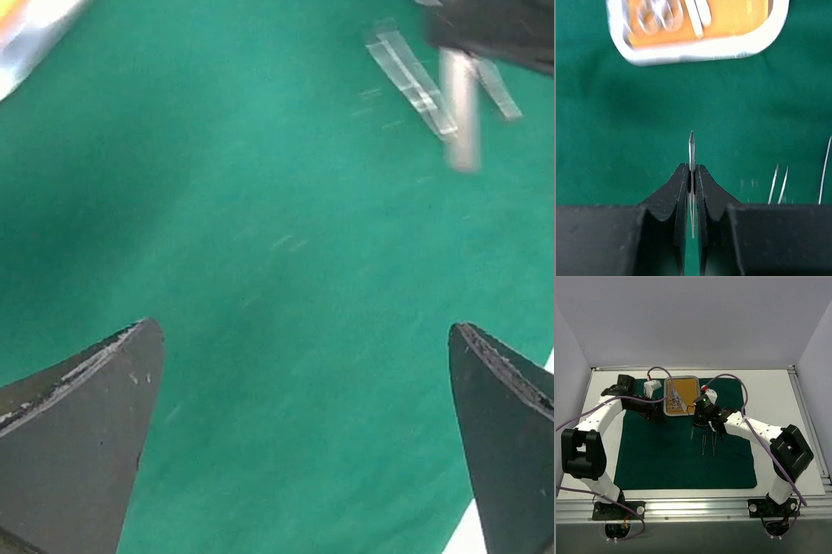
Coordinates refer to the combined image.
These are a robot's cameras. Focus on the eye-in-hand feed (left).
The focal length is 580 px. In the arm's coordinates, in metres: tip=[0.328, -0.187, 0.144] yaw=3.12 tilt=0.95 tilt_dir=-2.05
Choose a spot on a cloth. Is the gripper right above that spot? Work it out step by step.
Cloth: pixel (272, 233)
Going straight down, the gripper lands at: (169, 289)
Offset right in the picture: about 0.050 m
Offset up in the picture: about 0.025 m
Picture right, in the arm's axes = (cos(yaw), sin(yaw)) = (cos(3.12), sin(3.12)) = (-1.000, 0.022)
Picture up, in the arm's axes = (-sin(yaw), cos(yaw)) = (-0.022, -1.000)
Move = offset right * picture right + offset up * picture up = 0.050 * (-1.000, 0.022) + 0.025 * (-0.022, -1.000) = (-0.051, -0.024) m
New position = tip + move = (0.328, -0.187) + (-0.051, -0.024) = (0.277, -0.211) m
Distance to move = sqrt((-0.051)^2 + (-0.024)^2) = 0.056 m
Lined up (within 0.02 m)? 0.056 >= 0.02, so no
